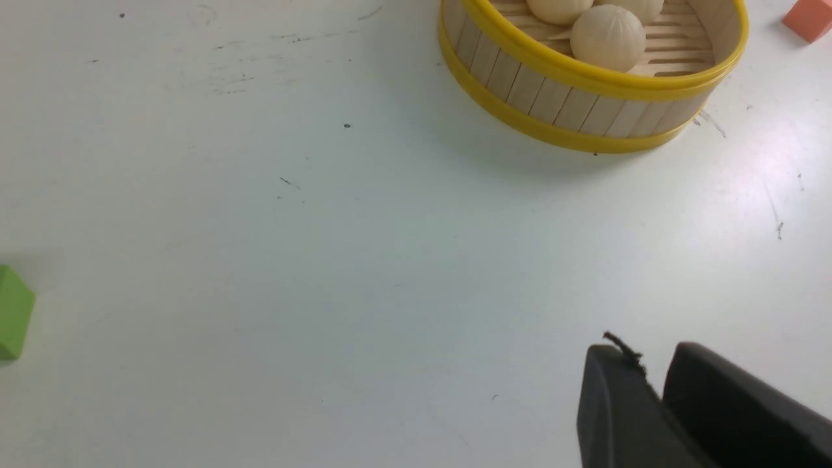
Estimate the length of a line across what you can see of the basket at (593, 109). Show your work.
Actual size ≈ 18.4 cm
Opposite edges: (454, 76), (725, 76)
Apparent size = 725 - 454 = 271 px
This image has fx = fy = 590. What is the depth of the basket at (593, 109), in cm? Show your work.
Depth = focal length · actual size / apparent size = 590 · 18.4 / 271 = 40.1 cm
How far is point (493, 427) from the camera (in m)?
0.302
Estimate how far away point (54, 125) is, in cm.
35.2
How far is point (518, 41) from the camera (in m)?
0.372
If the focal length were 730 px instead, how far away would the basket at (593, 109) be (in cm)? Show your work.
Depth = focal length · actual size / apparent size = 730 · 18.4 / 271 = 49.6 cm
